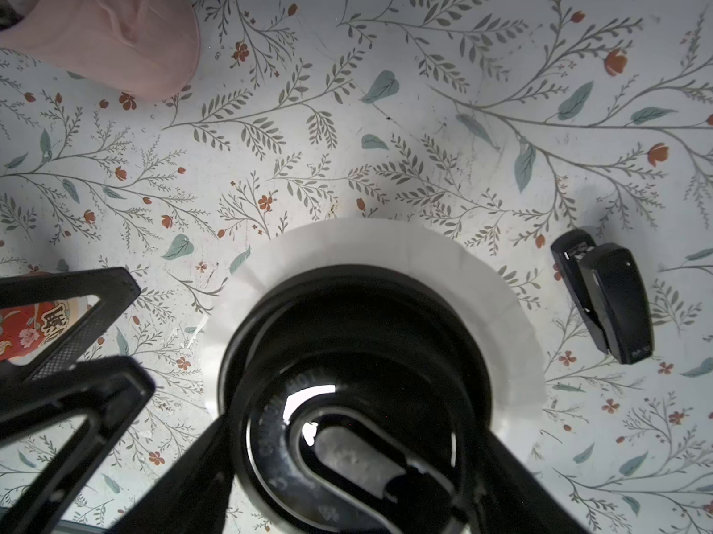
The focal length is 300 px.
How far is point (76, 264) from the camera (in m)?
0.301
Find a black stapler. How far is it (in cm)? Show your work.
Position in the image: (598, 270)
Edge pixels: (578, 308), (641, 278)
Span in pixels = sqrt((641 - 578)^2 + (308 - 278)^2) = 70 px
Physical span: about 5.4 cm
Depth = focal length * physical span / span in pixels = 300 * 5.4 / 70 = 23.1 cm
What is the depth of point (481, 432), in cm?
8.6
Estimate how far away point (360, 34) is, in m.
0.239
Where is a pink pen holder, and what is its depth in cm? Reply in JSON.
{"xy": [128, 43], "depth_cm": 18.3}
